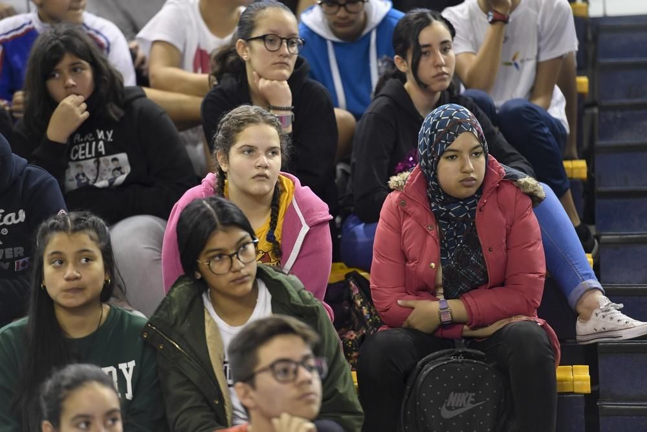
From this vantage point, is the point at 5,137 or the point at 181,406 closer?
the point at 181,406

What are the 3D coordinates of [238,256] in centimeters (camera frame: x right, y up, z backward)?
(-21, -10, -512)

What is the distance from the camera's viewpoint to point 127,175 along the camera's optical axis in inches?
279

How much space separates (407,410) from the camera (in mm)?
5488

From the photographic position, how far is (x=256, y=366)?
423cm

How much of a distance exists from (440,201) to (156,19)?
2.77m

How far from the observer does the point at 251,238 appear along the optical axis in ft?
17.1

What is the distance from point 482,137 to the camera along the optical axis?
235 inches

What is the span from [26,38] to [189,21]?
0.69 meters

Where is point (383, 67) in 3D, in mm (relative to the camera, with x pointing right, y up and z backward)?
(227, 555, -7734)

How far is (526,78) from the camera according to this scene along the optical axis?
8109mm

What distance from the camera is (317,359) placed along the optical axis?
13.9 ft

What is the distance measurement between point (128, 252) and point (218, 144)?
65 centimetres

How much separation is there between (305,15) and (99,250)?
3.30 meters

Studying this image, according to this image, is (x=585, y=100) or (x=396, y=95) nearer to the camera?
(x=396, y=95)

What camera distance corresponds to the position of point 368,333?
6.27 metres

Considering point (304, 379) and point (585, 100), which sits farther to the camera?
point (585, 100)

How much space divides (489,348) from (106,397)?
1666mm

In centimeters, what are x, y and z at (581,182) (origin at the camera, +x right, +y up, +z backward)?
(98, 13, -787)

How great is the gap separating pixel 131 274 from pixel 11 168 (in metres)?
0.55

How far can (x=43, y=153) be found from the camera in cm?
695

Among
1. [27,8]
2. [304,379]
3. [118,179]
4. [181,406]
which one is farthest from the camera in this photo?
[27,8]

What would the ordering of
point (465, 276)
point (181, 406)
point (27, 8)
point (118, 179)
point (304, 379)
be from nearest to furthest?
1. point (304, 379)
2. point (181, 406)
3. point (465, 276)
4. point (118, 179)
5. point (27, 8)
